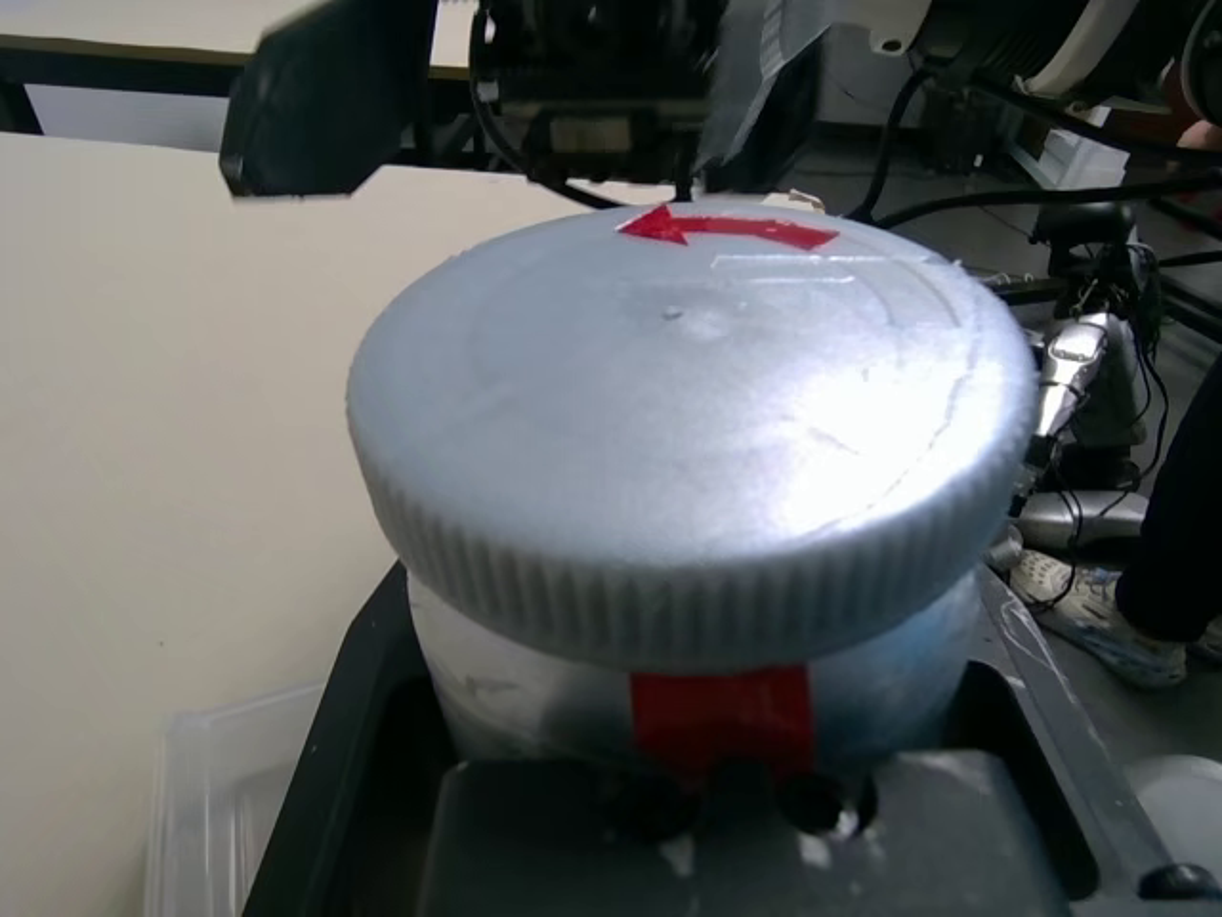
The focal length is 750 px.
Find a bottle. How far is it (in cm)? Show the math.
Location: (697, 705)
Endpoints: (360, 459), (1003, 513)
Span in the image = sqrt((1003 - 360)^2 + (513 - 459)^2) = 645 px
Actual span: about 5.4 cm
Depth = focal length * actual span / span in the image = 750 * 5.4 / 645 = 6.3 cm
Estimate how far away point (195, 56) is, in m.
1.075
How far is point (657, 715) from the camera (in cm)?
6.4
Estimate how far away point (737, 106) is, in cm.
17.8
